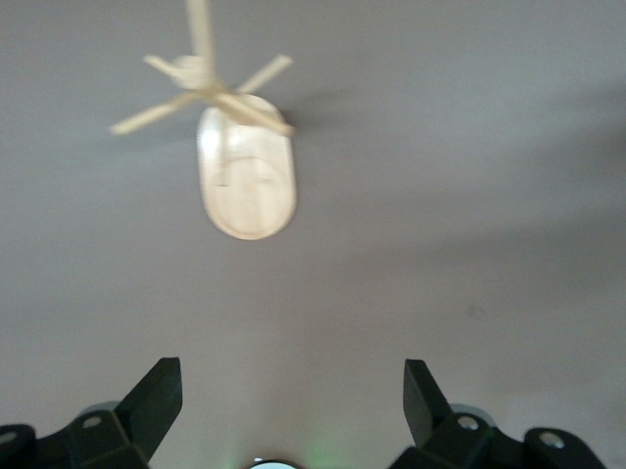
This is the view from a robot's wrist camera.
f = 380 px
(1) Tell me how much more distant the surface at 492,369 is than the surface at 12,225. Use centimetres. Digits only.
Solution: 10.3
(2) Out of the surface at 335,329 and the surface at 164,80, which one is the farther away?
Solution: surface at 335,329
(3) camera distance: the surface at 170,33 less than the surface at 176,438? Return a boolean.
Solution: true
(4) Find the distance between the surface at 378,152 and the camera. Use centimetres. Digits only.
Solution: 59.5
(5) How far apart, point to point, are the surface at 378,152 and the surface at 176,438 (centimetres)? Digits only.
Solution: 60.5
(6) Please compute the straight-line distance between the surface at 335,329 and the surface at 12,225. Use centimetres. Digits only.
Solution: 53.6
